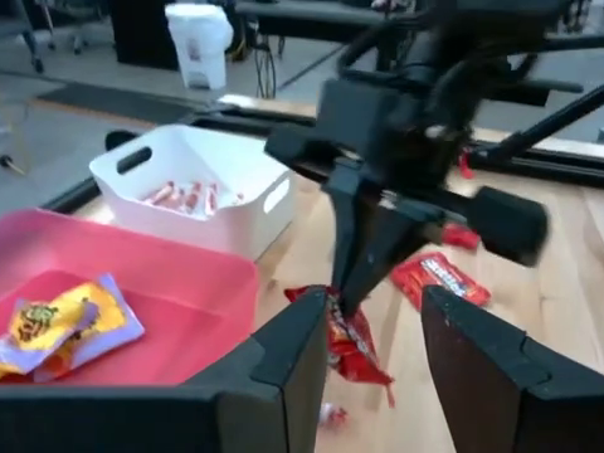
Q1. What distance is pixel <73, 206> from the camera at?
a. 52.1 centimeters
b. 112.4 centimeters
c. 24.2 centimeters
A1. a

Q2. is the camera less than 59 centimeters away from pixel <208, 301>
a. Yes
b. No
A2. a

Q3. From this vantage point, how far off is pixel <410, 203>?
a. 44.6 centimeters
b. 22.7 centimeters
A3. b

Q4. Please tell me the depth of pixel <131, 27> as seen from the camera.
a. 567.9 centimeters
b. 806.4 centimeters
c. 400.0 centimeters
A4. c

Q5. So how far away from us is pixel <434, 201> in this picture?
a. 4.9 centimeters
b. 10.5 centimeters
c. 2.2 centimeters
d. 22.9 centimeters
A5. d

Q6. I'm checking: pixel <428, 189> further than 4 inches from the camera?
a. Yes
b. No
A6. a

